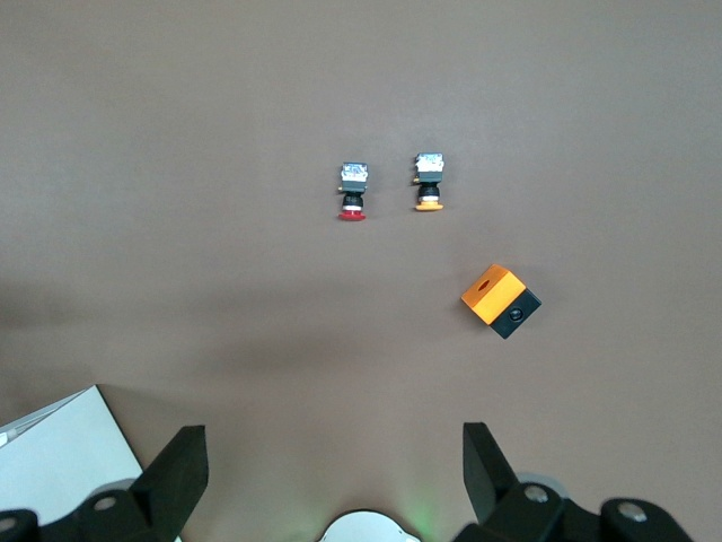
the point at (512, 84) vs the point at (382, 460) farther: The point at (382, 460)
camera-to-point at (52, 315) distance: 0.667 m
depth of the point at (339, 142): 0.625 m
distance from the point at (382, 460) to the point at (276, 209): 0.432 m
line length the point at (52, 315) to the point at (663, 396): 0.966 m
